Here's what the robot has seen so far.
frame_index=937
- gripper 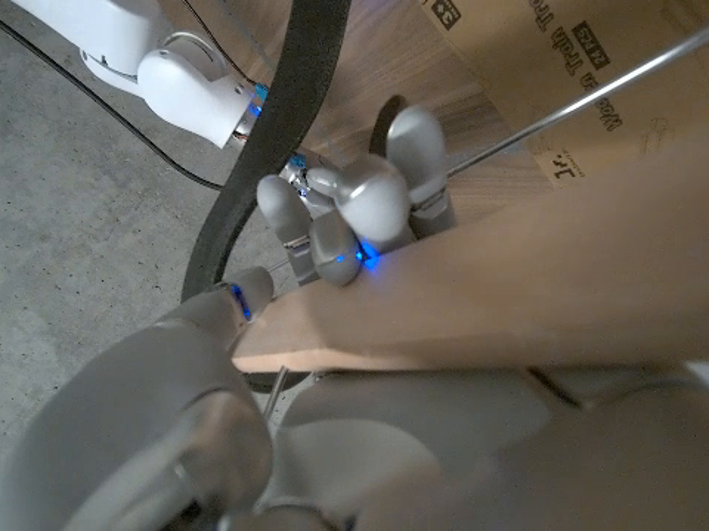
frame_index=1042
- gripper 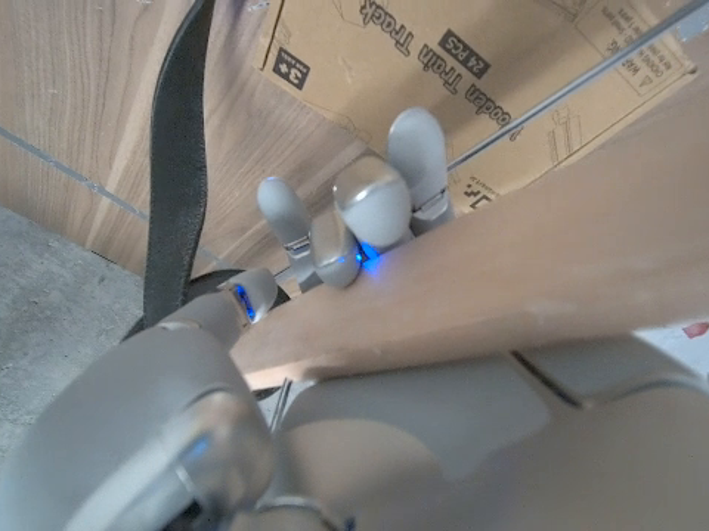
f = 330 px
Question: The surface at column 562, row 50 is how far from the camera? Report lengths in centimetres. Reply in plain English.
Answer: It's roughly 17.6 cm from the lens.

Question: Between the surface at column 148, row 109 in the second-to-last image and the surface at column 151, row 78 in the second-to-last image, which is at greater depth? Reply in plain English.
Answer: That would be the surface at column 148, row 109 in the second-to-last image.

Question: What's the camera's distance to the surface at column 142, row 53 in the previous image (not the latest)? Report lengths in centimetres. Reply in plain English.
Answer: Approximately 32.8 cm.

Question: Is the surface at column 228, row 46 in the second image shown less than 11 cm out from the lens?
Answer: No

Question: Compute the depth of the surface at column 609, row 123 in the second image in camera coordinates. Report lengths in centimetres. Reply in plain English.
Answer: It's roughly 19.8 cm from the lens.

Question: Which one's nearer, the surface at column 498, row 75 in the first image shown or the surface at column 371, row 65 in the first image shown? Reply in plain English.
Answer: The surface at column 498, row 75 in the first image shown is the nearer one.

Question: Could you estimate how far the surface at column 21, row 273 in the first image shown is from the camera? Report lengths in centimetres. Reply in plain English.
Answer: I'd estimate 58.6 cm.

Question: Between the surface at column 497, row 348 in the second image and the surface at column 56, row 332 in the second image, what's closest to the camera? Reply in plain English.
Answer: The surface at column 497, row 348 in the second image, I think.

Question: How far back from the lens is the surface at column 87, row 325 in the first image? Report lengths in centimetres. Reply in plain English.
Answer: The camera is 64.5 cm from the surface at column 87, row 325 in the first image.

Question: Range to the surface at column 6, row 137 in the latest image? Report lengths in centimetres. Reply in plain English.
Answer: Roughly 41.6 cm.

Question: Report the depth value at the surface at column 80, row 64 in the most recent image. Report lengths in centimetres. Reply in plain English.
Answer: It's about 31.3 cm away.

